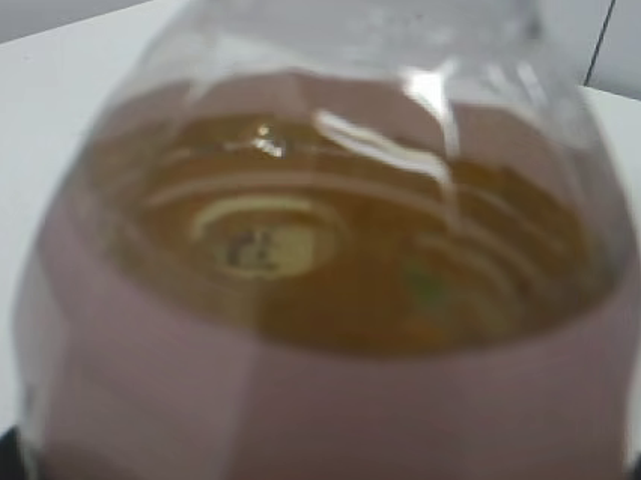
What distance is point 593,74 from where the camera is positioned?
60.0 centimetres

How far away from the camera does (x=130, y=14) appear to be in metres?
0.60

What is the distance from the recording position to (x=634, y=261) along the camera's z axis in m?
0.38

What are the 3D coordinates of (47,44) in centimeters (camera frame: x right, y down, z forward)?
(-19.6, -14.0, 51.7)

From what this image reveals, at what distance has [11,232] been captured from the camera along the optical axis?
0.33 m

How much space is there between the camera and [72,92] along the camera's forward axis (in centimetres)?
45.7

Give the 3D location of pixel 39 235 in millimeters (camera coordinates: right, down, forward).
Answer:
(-127, -2, 331)

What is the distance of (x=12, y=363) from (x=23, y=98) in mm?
228

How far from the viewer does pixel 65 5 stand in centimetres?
64.0

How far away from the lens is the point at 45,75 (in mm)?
470

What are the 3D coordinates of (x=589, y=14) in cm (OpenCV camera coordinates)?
(20.9, -17.7, 58.0)

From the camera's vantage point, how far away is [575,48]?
0.60 m

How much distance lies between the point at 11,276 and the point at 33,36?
0.936 feet

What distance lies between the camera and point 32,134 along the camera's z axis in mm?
404

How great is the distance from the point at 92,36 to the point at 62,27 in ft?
0.09

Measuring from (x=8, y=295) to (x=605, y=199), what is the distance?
0.32 m
